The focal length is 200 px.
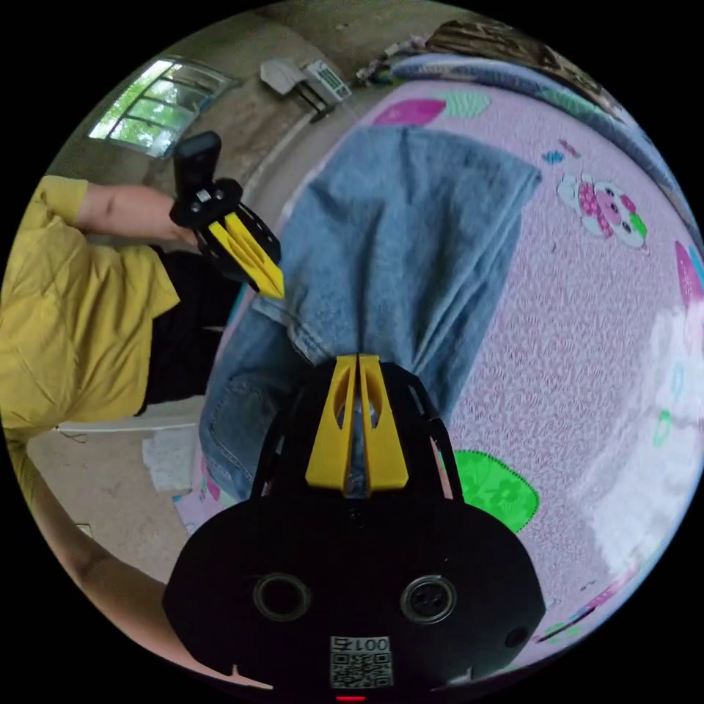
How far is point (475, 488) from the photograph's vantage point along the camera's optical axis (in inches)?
6.73

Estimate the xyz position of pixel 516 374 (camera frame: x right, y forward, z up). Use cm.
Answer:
(15.4, 15.9, -1.3)

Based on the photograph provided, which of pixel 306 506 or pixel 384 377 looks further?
pixel 384 377

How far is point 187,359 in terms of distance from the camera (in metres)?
0.42

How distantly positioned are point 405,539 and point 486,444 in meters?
0.18

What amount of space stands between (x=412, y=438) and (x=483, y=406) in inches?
5.73

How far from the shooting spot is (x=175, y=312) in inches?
14.53

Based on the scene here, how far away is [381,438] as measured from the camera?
0.236ft

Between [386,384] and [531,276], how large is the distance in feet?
0.64

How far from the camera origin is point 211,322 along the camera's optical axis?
1.549 feet

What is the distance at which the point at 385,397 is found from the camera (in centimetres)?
8.9

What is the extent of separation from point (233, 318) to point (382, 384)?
306 millimetres

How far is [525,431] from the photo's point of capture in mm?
152

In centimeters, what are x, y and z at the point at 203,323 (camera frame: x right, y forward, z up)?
(-39.3, 45.1, 9.7)

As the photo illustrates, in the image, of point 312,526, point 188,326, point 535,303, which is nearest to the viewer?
point 312,526

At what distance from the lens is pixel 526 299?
15.4cm

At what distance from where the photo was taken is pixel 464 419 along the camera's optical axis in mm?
181

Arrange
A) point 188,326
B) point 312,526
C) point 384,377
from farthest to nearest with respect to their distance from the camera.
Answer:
point 188,326 > point 384,377 > point 312,526

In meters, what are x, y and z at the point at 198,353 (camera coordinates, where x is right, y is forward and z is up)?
(-0.405, 0.449, 0.017)

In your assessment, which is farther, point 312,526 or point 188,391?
point 188,391

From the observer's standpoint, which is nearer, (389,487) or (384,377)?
(389,487)

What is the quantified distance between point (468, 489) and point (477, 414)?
0.278ft

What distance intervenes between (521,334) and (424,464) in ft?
0.58
